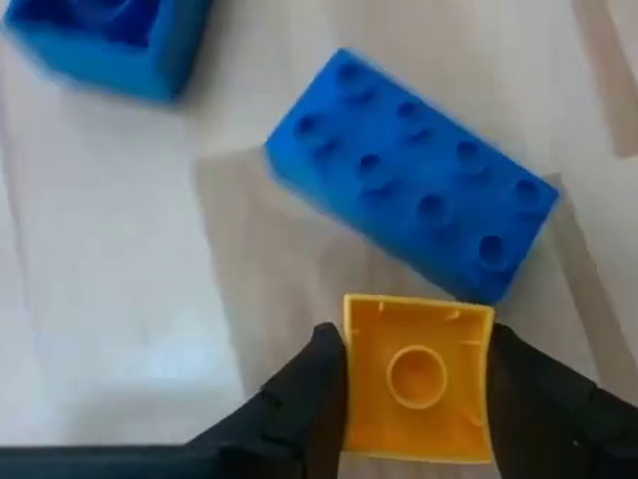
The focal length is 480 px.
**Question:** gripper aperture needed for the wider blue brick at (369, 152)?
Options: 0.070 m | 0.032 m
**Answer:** 0.032 m

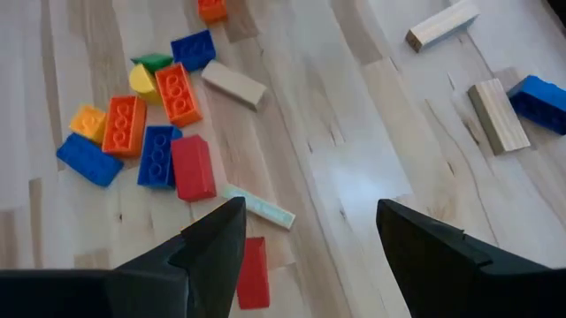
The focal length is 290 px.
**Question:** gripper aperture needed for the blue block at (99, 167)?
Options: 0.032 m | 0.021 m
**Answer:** 0.032 m

